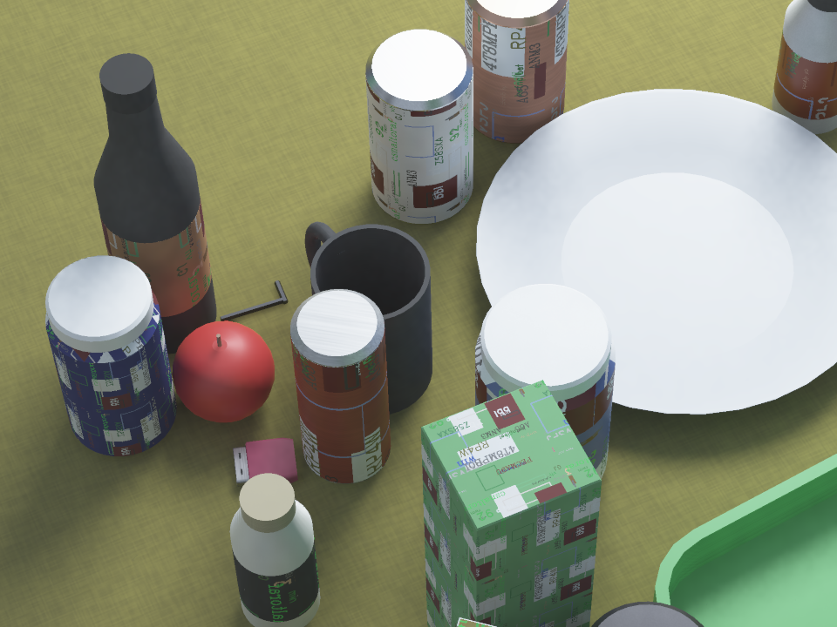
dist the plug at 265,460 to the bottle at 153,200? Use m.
0.18 meters
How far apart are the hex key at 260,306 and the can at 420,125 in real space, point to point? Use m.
0.16 meters
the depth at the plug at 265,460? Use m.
1.45 meters
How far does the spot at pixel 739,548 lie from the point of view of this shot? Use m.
1.42 meters
